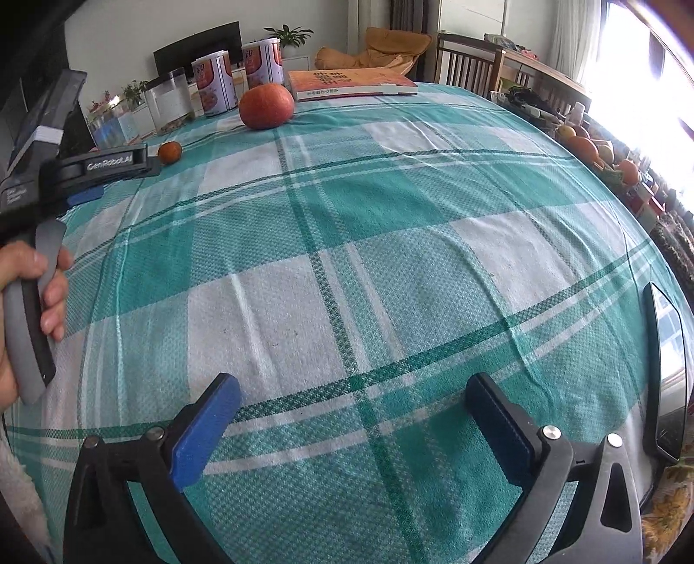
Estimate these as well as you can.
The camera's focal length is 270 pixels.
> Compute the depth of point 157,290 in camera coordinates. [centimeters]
13.9 cm
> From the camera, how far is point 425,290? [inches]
5.4 in
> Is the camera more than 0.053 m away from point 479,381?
Yes
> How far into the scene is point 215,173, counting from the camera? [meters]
0.210 m
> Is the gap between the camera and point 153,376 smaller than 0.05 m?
No
